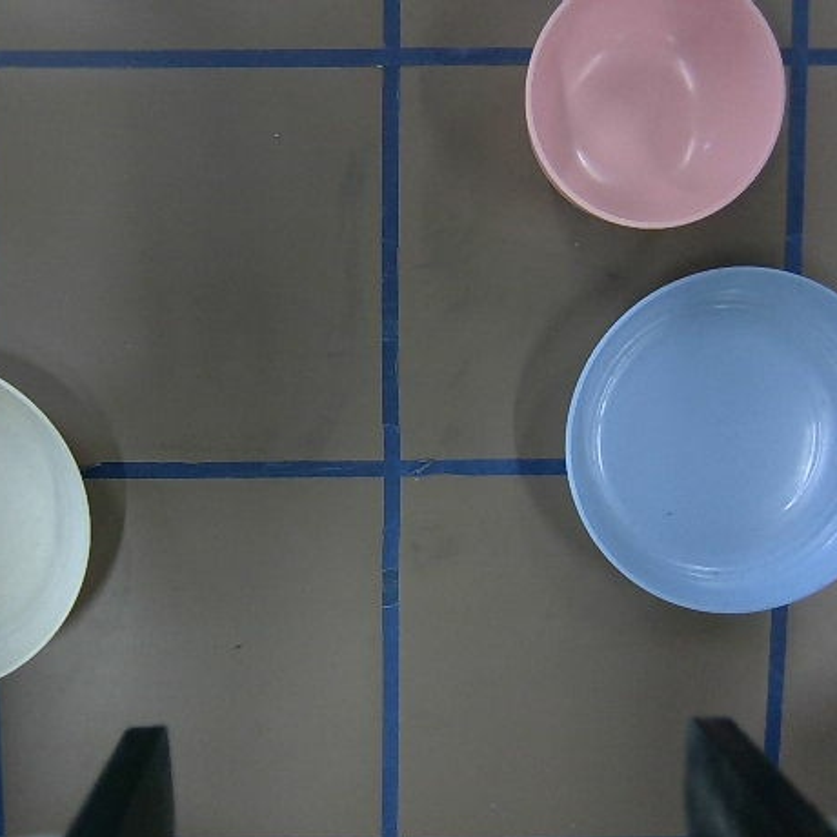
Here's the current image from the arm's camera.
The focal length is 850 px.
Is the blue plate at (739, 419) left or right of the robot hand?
right
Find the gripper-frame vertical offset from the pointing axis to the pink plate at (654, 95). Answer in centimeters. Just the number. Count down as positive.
-21.6
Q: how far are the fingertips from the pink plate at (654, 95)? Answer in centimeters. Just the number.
44.2
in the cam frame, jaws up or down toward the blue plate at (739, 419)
up
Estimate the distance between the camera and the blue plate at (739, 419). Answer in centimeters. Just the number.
50.7
